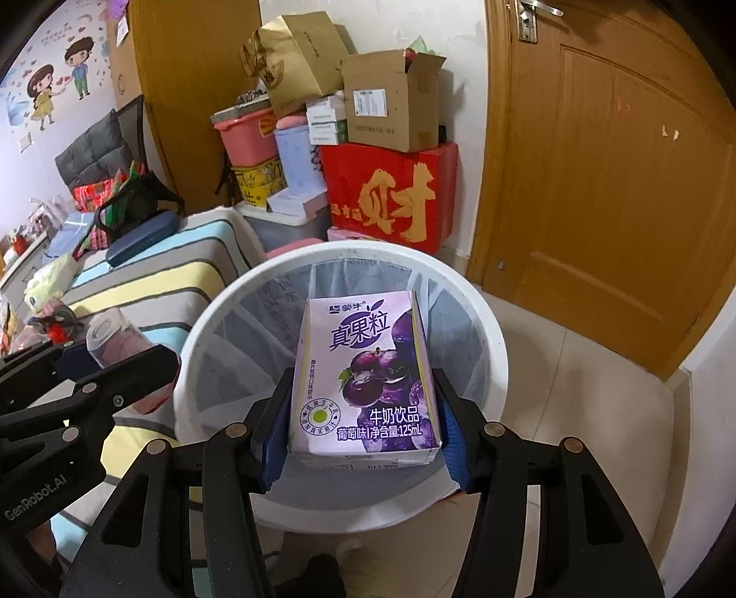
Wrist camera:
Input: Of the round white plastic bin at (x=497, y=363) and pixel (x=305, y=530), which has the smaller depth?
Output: pixel (x=305, y=530)
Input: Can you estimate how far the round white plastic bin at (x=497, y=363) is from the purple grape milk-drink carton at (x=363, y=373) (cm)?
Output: 10.5 cm
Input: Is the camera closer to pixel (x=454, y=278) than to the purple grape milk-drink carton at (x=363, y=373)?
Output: no
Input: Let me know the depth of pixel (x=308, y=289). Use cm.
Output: 28.2 cm
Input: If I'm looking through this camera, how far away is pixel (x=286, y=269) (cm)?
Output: 26.1 cm
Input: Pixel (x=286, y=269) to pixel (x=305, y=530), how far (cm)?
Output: 21.7 cm
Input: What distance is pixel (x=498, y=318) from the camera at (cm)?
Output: 81.3 cm
